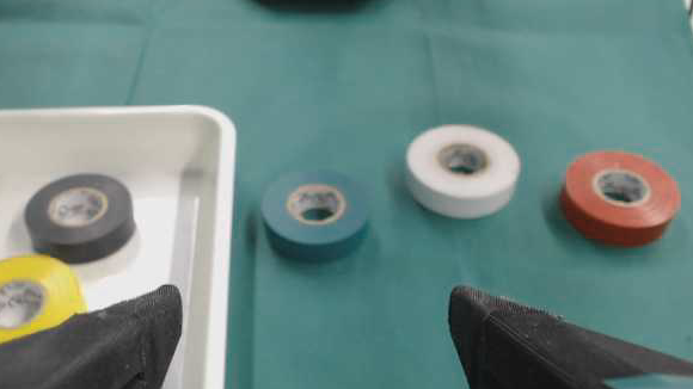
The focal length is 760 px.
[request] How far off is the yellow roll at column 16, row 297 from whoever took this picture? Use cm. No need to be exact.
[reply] 44 cm
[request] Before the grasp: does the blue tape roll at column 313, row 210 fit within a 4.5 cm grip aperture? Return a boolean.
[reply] false
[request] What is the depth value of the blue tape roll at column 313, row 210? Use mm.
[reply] 514 mm
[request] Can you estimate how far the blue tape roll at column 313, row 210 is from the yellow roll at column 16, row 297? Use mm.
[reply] 196 mm
